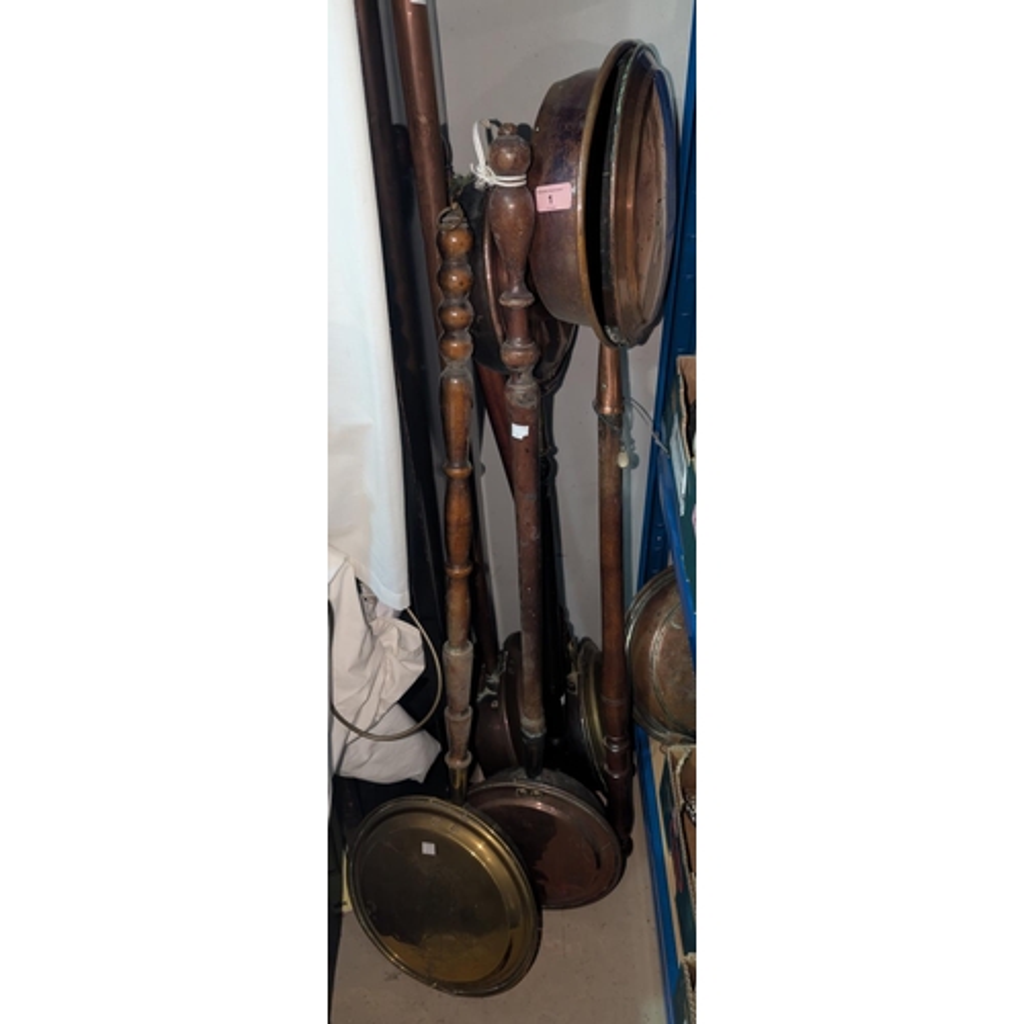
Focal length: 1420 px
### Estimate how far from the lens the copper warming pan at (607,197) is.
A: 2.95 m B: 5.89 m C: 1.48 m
C

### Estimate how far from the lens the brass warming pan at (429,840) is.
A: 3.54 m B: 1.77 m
B

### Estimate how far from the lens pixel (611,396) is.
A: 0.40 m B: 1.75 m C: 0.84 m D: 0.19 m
B

